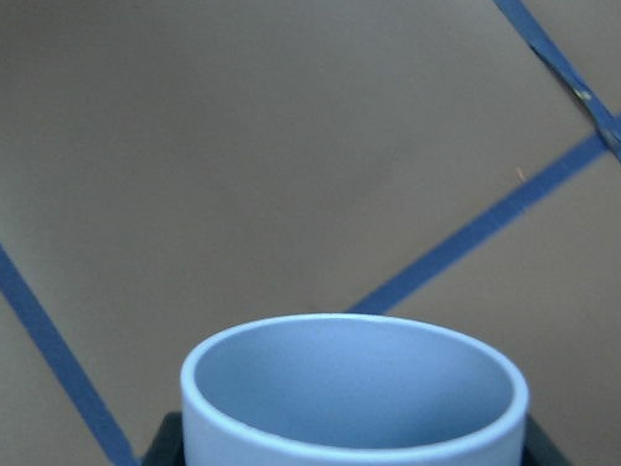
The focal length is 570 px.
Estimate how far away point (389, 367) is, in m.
0.175
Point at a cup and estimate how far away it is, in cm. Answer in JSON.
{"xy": [319, 414], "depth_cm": 17.3}
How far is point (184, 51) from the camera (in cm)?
24.4
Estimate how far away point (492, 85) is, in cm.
24.7
